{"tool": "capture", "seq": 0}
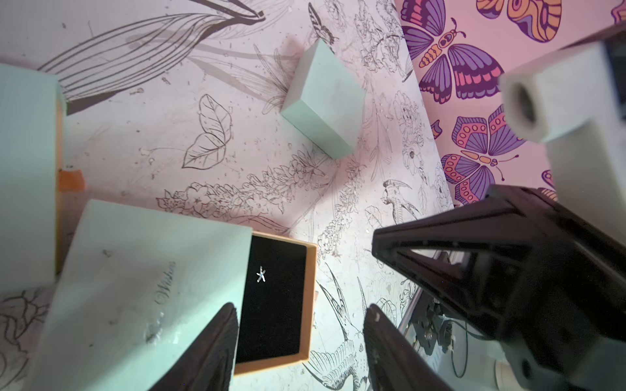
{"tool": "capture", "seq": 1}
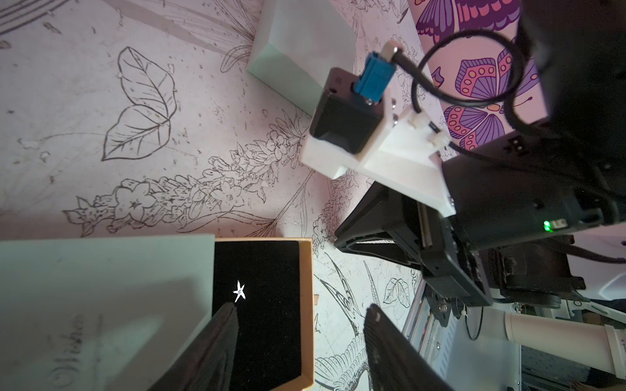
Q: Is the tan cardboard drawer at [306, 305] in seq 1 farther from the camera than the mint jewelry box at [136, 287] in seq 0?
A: Yes.
